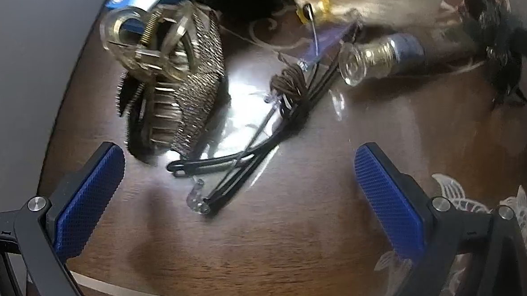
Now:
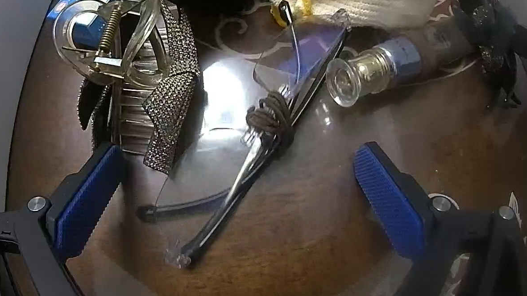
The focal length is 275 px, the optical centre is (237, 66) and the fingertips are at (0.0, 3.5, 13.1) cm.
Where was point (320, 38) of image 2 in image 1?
[337, 34]
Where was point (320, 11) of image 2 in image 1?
[337, 11]
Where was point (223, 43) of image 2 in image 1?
[256, 37]
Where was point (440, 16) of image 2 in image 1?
[450, 22]
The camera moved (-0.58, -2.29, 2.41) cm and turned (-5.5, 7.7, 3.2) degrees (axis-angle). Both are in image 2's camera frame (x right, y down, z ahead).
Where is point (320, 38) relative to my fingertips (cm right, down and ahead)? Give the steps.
In image 1: (337, 34)
Lens distortion: small
With the camera's turn undone = (337, 34) rotated by (5.5, -7.7, -3.2) degrees = (296, 4)
Parallax in y = 4 - 38 = -34 px
Pixels from centre = 4 - 66 = -62 px
Depth = (focal length * move down - pixels from centre * move ahead) / parallax = (275 * (-2.29) - (-62) * 2.41) / (-34) = (-629.75 - (-149.42)) / (-34) = -480.33 / (-34) = 14.1 cm
Right of the camera ~ 4.4 cm
Down from the camera ~ -1.5 cm
From the fingertips = (right, down, depth) - fingertips = (4.4, -1.5, 14.1) - (0.0, 3.5, 13.1) = (4.4, -5.0, 1.0) cm
Would the fingertips close on that exact spot? no
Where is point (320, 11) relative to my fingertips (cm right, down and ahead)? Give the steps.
In image 1: (337, 11)
Lens distortion: small
With the camera's turn undone = (337, 11) rotated by (5.5, -7.7, -3.2) degrees = (295, -19)
Parallax in y = -19 - 11 = -30 px
Pixels from centre = -19 - 66 = -85 px
Depth = (focal length * move down - pixels from centre * move ahead) / parallax = (275 * (-2.29) - (-85) * 2.41) / (-30) = (-629.75 - (-204.85)) / (-30) = -424.9 / (-30) = 14.2 cm
Right of the camera ~ 4.5 cm
Down from the camera ~ -3.0 cm
From the fingertips = (right, down, depth) - fingertips = (4.5, -3.0, 14.2) - (0.0, 3.5, 13.1) = (4.5, -6.5, 1.1) cm
Would the fingertips close on that exact spot? no
